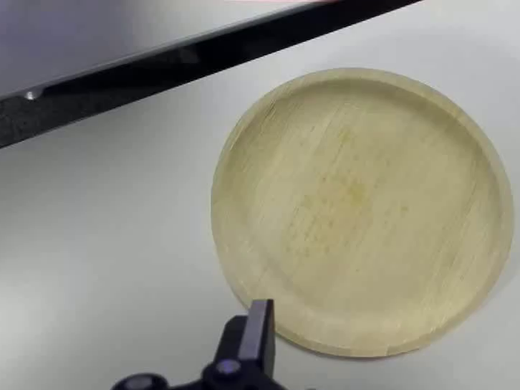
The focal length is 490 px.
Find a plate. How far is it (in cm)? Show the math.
Position in the image: (362, 201)
Edge pixels: (211, 212), (512, 212)
Apparent span = 512 − 211 = 301 px
Real span ≈ 25.7 cm
Depth = focal length × real span ÷ apparent span = 490 × 25.7 ÷ 301 = 41.8 cm
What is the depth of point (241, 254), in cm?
45.0
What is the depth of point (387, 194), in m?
0.420
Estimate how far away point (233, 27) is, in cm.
38.4
